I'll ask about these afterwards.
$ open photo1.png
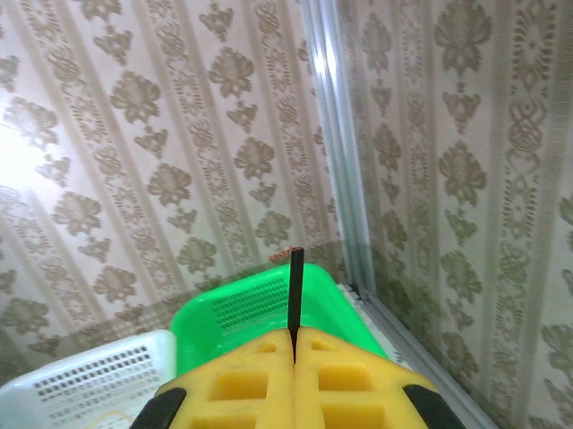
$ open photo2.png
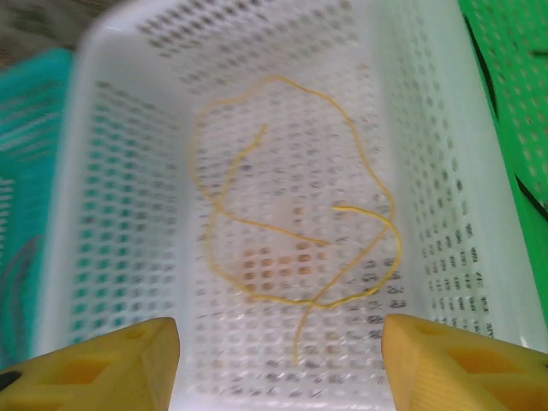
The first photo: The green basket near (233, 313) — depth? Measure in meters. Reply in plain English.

The green basket near (233, 313) appears at a camera distance of 0.616 m.

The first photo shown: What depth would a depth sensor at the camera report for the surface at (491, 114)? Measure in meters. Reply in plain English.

The photo places the surface at (491, 114) at a depth of 0.304 m.

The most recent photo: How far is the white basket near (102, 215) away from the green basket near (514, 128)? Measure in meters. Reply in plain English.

Measured point to point, the white basket near (102, 215) and the green basket near (514, 128) are 0.299 m apart.

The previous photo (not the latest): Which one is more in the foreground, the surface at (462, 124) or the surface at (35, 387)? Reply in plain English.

Of the surface at (35, 387) and the surface at (462, 124), the one nearer the lens is the surface at (462, 124).

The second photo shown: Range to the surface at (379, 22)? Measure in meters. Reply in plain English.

The surface at (379, 22) sits 0.246 m from the camera.

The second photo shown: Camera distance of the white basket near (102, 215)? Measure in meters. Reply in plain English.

The distance from the camera to the white basket near (102, 215) is 0.251 m.

